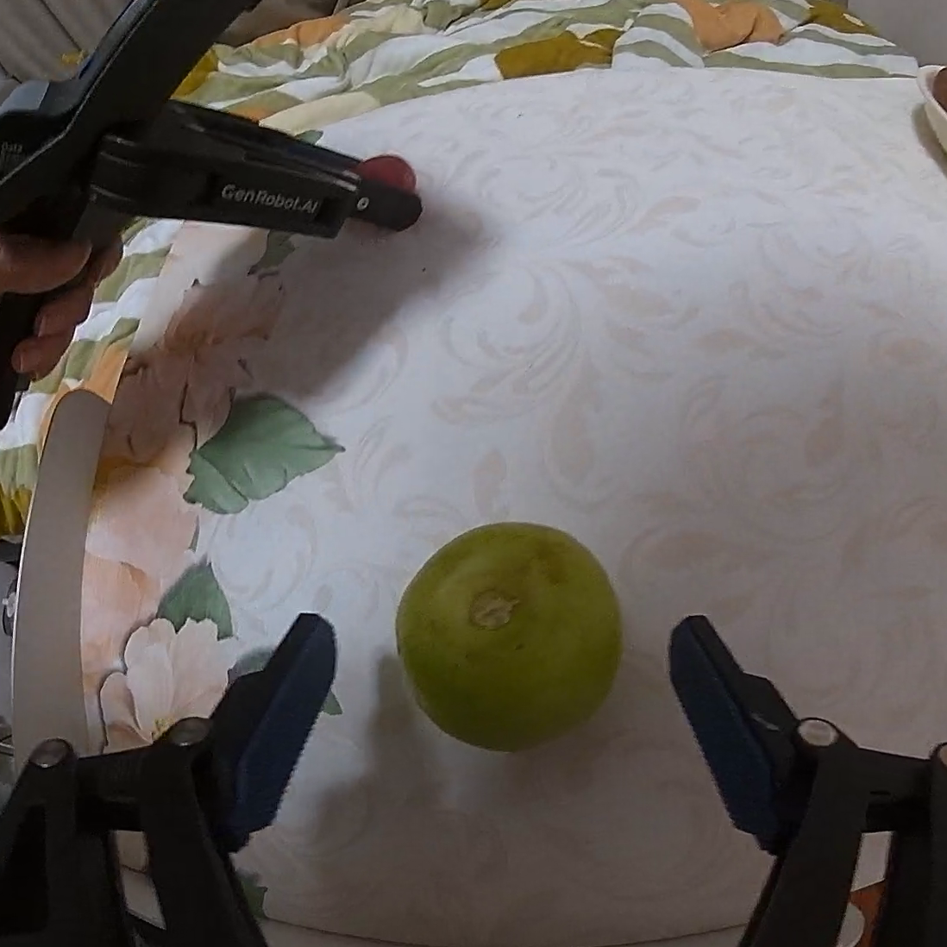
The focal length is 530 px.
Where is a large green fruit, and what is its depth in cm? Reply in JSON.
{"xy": [509, 624], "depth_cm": 10.1}
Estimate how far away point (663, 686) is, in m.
0.13
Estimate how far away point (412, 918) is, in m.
0.12
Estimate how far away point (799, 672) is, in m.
0.12
